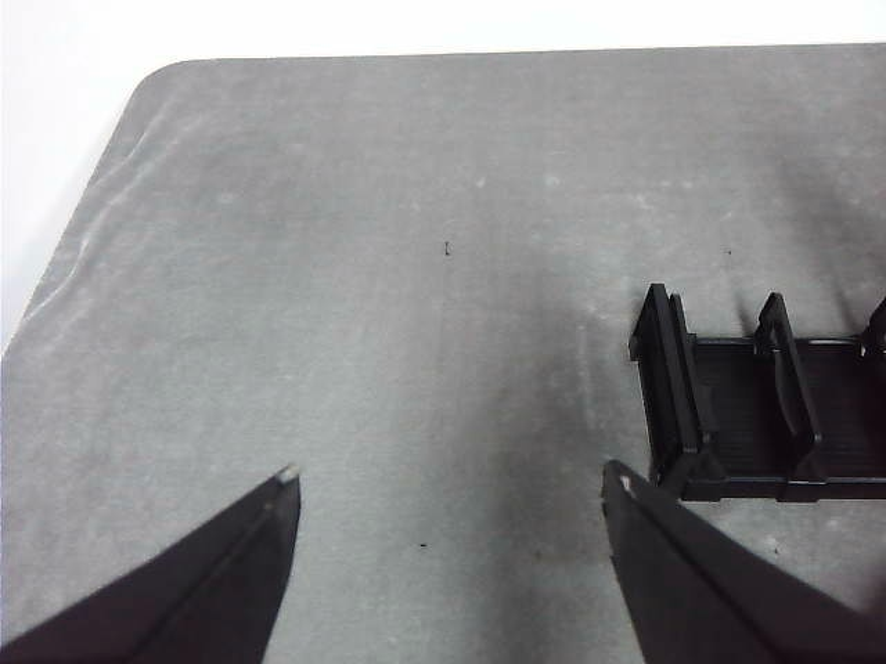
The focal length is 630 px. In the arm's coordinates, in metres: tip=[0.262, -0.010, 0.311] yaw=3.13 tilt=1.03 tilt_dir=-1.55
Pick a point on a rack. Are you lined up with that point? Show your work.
Rack: pixel (755, 417)
Where the gripper would land if lowered straight down: below the picture
Gap right in the picture ≈ 0.191 m
Gap up in the picture ≈ 0.171 m
Picture right, in the arm's axes = (cos(yaw), sin(yaw)) = (cos(3.13), sin(3.13)) = (-1.000, 0.012)
Picture up, in the arm's axes = (-sin(yaw), cos(yaw)) = (-0.012, -1.000)
Move = gap right × picture right + gap up × picture up = 0.191 × (-1.000, 0.012) + 0.171 × (-0.012, -1.000) = (-0.193, -0.169) m
Goal = tip + move = (0.262, -0.010) + (-0.193, -0.169) = (0.069, -0.179) m
Length of the move = √((-0.193)² + (-0.169)²) = 0.257 m
Lined up (within 0.02 m)? 0.257 ≥ 0.02, so no
